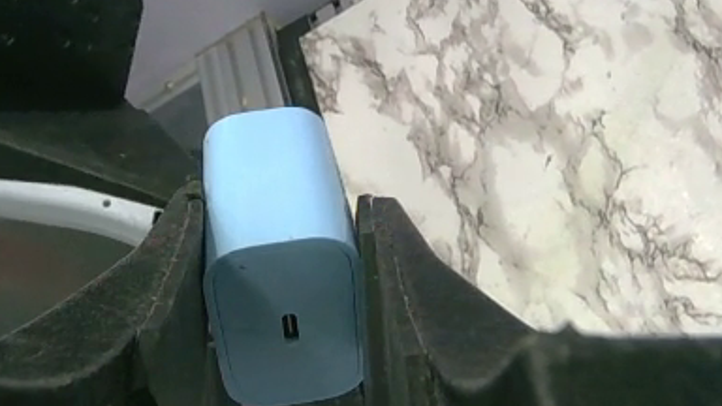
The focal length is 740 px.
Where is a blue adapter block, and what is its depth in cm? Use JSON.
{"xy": [281, 271], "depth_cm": 12.0}
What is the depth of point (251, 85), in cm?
77.7
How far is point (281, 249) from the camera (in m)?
0.12
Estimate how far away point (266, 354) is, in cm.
12.9
